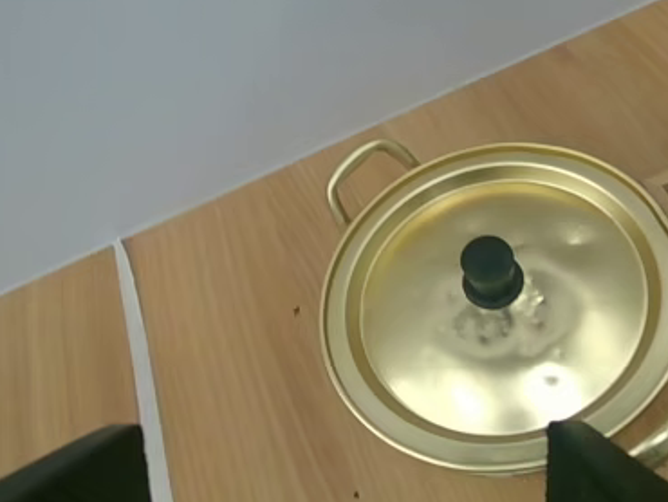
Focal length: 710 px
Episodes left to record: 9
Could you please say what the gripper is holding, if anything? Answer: The gripper isn't holding anything.
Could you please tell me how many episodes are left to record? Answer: There are 9 episodes left to record.
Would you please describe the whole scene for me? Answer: A gold-coloured metal pot with its lid on sits on a light wood-grain surface. The lid has a black knob, and a pale strip runs along the surface to the left. A plain light grey area fills the top left of the view.
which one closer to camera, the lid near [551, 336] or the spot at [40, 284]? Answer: lid near [551, 336]
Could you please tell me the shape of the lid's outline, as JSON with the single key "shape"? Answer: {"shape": "round"}
